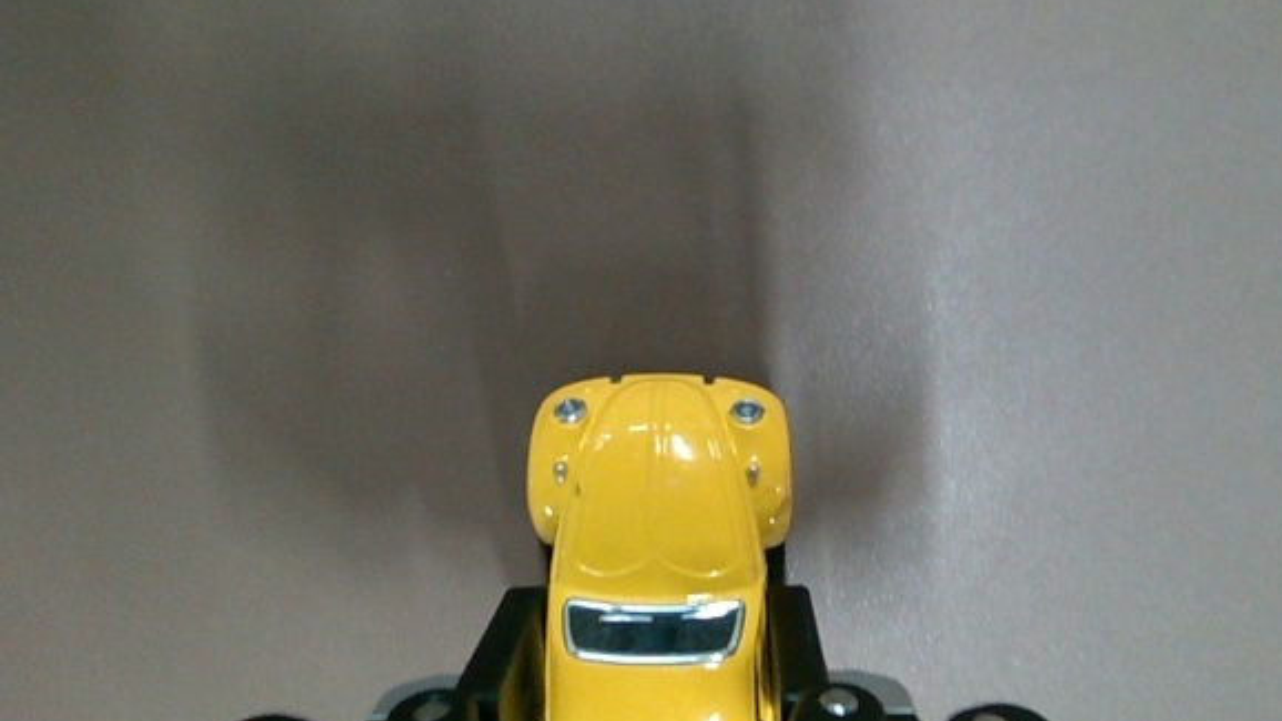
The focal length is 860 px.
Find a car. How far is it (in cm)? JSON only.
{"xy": [657, 471], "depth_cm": 13.7}
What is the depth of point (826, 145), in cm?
16.0
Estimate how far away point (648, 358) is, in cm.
16.6
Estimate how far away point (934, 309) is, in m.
0.163
